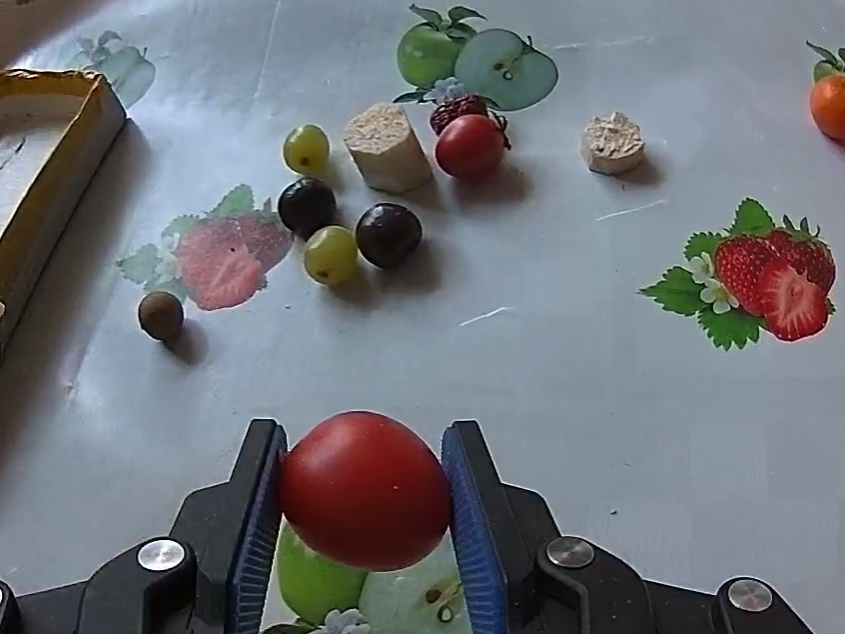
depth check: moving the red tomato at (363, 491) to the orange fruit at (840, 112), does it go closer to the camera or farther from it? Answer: farther
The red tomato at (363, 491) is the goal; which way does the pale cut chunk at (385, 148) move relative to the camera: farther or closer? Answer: closer
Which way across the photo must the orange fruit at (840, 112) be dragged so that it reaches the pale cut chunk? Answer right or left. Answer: left
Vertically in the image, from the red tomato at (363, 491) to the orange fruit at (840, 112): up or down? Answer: up
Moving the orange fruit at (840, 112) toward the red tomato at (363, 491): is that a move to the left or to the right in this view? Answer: left
